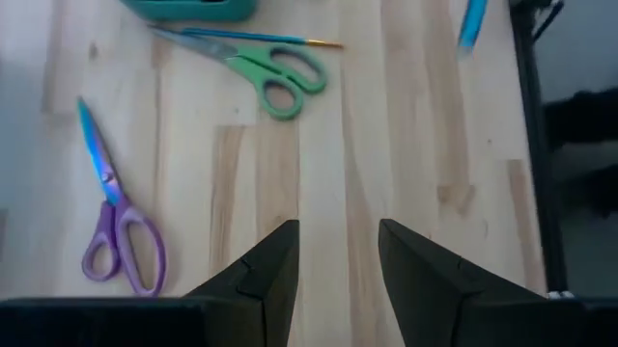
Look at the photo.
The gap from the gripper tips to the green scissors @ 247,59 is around twenty-six centimetres.
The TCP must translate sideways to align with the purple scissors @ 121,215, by nineteen centimetres left.
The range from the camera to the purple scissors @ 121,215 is twenty-nine centimetres.
